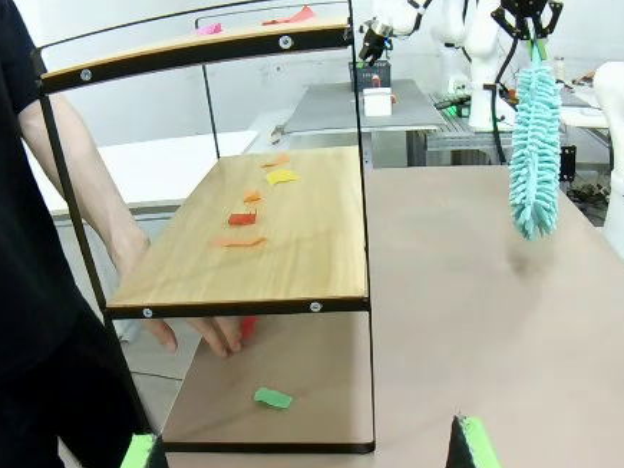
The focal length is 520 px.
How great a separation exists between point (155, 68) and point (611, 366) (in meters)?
0.522

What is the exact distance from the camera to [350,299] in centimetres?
35.7

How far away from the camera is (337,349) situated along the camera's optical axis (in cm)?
56.4

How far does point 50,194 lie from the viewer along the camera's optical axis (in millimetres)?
1232

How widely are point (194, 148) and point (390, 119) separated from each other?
80.6cm

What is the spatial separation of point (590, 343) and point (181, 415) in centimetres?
45.5

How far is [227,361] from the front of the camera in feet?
1.835

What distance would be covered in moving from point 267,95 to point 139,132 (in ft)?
4.333

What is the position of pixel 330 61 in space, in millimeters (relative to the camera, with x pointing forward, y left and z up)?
(3346, -136, 1153)

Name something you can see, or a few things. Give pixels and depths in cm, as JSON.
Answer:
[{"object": "shelf", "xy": [253, 240], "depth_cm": 45.6}]

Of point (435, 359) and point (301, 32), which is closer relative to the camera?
point (301, 32)

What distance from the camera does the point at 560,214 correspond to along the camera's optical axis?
33.53 inches

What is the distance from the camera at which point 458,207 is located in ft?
2.975

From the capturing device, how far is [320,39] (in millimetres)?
286

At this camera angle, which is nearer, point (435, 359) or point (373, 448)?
point (373, 448)

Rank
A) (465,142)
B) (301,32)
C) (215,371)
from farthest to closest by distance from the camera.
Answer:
(465,142) > (215,371) > (301,32)

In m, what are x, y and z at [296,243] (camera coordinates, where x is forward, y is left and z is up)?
(0.444, 0.013, -0.008)

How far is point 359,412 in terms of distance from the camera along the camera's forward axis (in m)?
0.472
